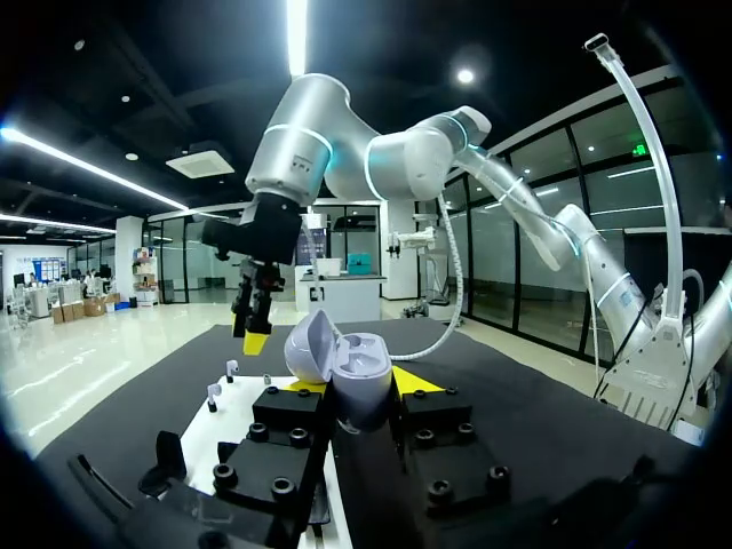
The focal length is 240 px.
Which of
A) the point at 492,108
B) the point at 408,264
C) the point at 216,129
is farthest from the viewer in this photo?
the point at 408,264

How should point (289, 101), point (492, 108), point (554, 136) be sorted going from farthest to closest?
point (492, 108) → point (554, 136) → point (289, 101)

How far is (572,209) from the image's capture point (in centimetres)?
44.9

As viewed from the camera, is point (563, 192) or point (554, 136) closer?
point (554, 136)

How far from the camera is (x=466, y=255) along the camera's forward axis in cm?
359.0

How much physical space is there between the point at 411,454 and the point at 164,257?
21.467 feet

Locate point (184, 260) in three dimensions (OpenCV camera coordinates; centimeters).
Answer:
(-429.7, -43.1, 437.3)

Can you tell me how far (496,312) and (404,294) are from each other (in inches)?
76.54

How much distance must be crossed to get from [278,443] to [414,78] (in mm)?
2888

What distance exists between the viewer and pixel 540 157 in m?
1.96

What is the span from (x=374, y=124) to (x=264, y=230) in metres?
3.27

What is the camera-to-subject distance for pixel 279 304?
14.351ft

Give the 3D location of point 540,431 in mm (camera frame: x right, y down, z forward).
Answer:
(179, 160, 166)

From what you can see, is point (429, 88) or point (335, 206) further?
point (335, 206)

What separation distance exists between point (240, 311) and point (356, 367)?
0.889 ft

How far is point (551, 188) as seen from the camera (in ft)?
6.64

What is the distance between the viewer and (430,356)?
16.68 inches

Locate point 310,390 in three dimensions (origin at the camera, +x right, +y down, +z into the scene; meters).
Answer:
(-0.024, 0.045, 0.087)

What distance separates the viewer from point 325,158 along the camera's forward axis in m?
0.27

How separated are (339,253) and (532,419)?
463.1cm

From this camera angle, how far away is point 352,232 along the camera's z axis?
4.79 m

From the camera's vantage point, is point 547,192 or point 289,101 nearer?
point 289,101

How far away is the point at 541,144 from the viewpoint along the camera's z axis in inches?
72.57
